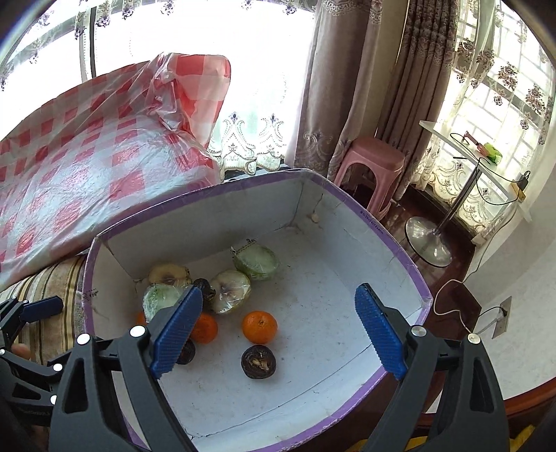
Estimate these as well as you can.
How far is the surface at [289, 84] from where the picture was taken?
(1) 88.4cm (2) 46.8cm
(1) 88.4cm
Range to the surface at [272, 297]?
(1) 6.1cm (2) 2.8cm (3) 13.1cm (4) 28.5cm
(4) 28.5cm
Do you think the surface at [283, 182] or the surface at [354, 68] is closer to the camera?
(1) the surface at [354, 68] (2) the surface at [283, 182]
(2) the surface at [283, 182]
